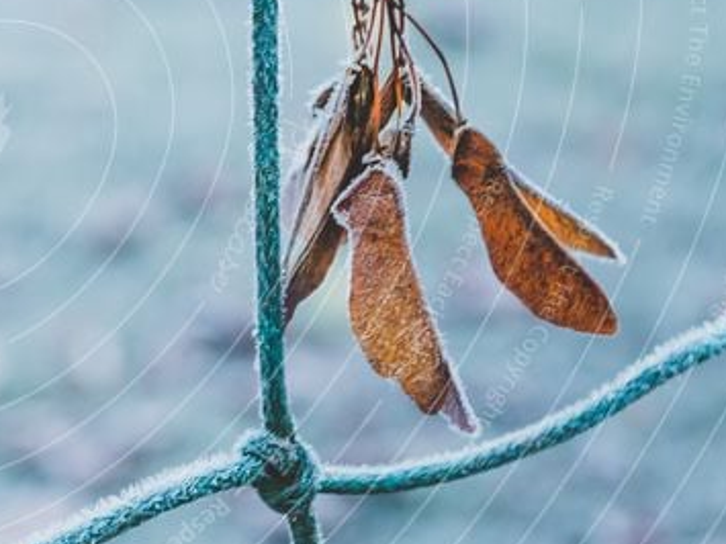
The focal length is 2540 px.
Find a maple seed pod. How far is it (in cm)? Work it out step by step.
Location: (395, 299)
Edges: (356, 178), (457, 428)
Span in the image = sqrt((457 - 356)^2 + (428 - 178)^2) = 270 px
Real span ≈ 4.3 cm
Distance from the camera = focal length * real span / span in the image = 2540 * 4.3 / 270 = 40.5 cm
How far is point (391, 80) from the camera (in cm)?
41.5
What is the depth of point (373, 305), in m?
0.411
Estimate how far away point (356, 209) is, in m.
0.409
